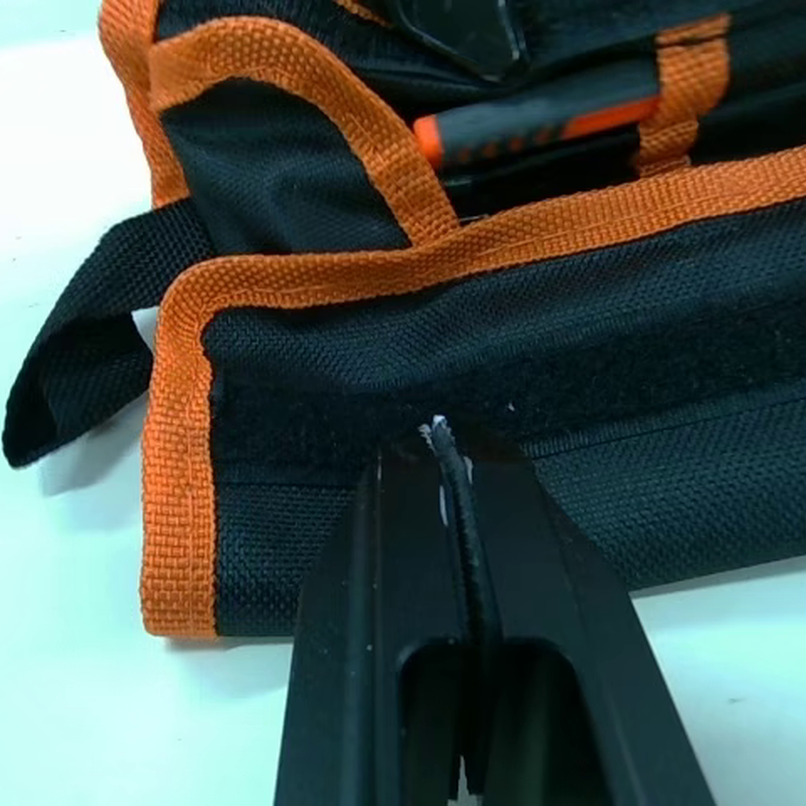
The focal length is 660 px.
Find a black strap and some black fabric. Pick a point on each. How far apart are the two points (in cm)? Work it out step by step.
Black strap: at (86, 368), depth: about 10.7 cm
Black fabric: at (272, 168), depth: about 10.4 cm
Gap across the image: about 4.4 cm
Depth gap = 10.7 - 10.4 = 0.3 cm
Total distance = sqrt(gap across the image^2 + depth gap^2) = sqrt(4.4^2 + 0.3^2) = 4.4 cm
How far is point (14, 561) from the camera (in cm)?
10.0
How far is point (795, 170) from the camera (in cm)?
10.3
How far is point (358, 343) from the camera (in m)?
0.106
